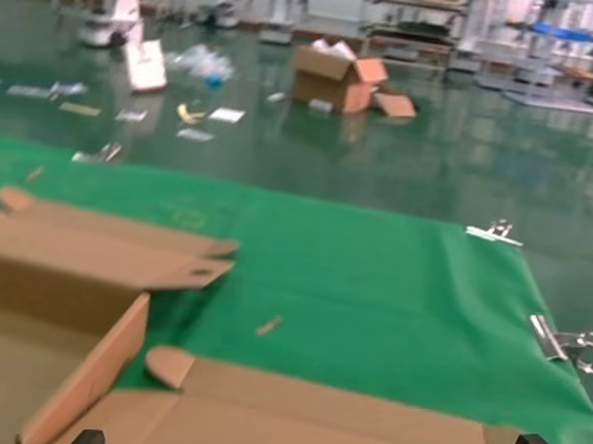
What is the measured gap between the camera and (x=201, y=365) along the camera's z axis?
486 millimetres

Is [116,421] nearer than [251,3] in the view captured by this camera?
Yes

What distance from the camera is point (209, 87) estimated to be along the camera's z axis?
4.71 metres

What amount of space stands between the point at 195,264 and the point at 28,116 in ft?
10.86

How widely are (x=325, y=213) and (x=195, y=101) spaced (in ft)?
11.87

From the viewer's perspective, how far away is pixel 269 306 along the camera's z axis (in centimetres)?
58.8

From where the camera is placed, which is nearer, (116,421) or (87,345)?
(116,421)

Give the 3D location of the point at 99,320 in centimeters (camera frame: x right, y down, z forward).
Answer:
(-17.1, 8.5, 49.4)

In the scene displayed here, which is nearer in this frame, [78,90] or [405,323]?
[405,323]

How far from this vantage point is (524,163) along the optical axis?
4092 millimetres

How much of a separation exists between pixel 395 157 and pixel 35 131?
2215 mm

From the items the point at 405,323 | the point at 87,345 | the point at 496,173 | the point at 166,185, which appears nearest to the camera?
the point at 87,345

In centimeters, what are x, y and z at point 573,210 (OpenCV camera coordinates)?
(161.7, -7.0, 340.7)

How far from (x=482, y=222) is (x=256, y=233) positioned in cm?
253.3

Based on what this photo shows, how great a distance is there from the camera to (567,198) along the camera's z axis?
3570 millimetres

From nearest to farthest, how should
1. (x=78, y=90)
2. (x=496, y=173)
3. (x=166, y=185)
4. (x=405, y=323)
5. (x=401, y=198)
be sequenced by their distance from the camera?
(x=405, y=323)
(x=166, y=185)
(x=401, y=198)
(x=496, y=173)
(x=78, y=90)

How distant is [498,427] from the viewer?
0.47 metres

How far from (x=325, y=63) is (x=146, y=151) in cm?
187.6

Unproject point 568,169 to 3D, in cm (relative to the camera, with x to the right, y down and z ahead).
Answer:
(193.6, -37.8, 413.5)

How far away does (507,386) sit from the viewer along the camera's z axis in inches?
20.90

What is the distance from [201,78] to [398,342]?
4643 millimetres

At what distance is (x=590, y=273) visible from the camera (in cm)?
271.5

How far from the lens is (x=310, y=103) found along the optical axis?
4.65 meters
